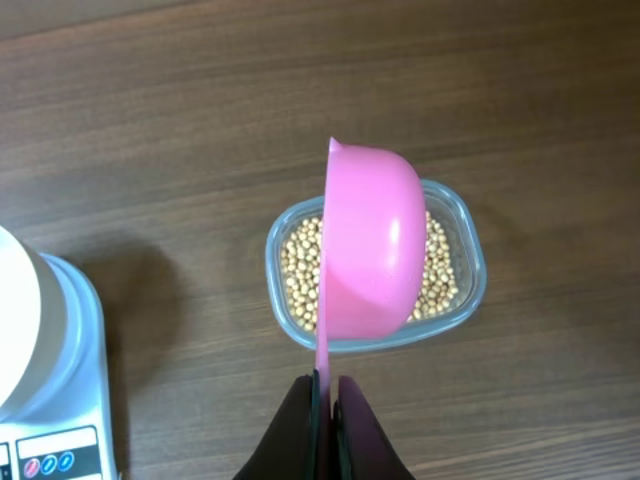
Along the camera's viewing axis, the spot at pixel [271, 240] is 33.0 cm out.
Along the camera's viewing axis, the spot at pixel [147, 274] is 40.6 cm out.
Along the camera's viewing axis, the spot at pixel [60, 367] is 34.3 cm out.
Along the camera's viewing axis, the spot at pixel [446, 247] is 35.8 cm out.
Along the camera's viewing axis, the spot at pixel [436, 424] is 35.7 cm out.
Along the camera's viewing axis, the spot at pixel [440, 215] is 35.2 cm out.
